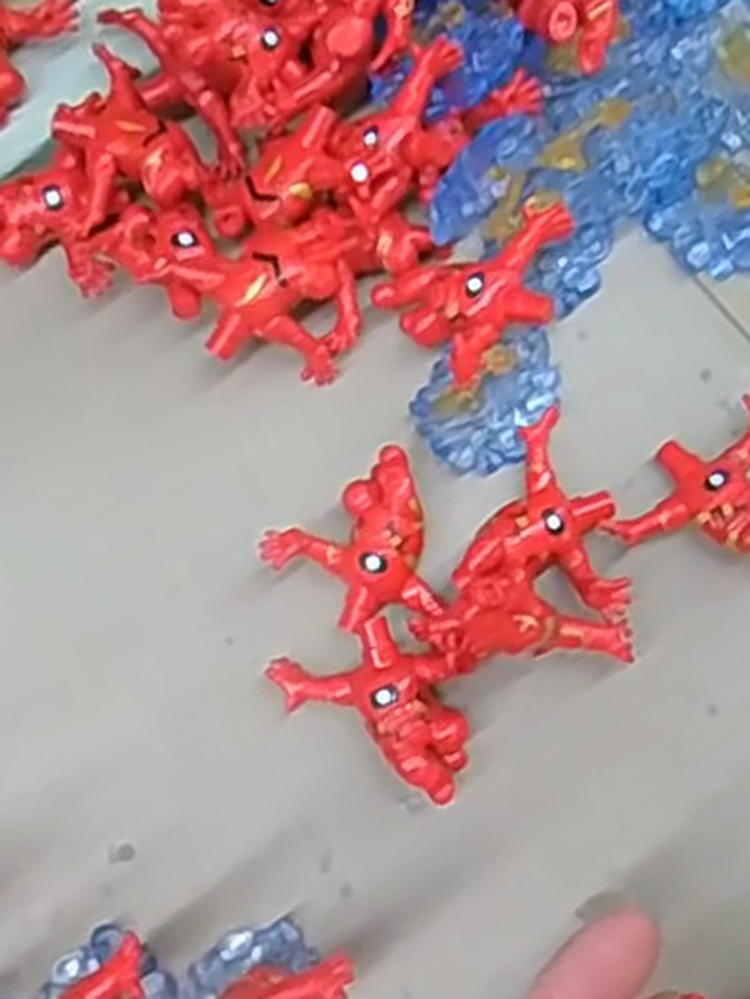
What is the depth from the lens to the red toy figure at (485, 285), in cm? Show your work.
Opposite edges: (413, 341), (568, 208)
Real size across the line of sight ≈ 4.9 cm
Apparent size = √((568 - 413)² + (341 - 208)²) = 204 px
Focal length ≈ 1260 px
Distance = focal length · real size / apparent size = 1260 · 4.9 / 204 = 30.3 cm
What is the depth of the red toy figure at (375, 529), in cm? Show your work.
Opposite edges: (391, 443), (425, 615)
Real size across the line of sight ≈ 4.1 cm
Apparent size = √((425 - 391)² + (615 - 443)²) = 175 px
Distance = focal length · real size / apparent size = 1260 · 4.1 / 175 = 29.5 cm
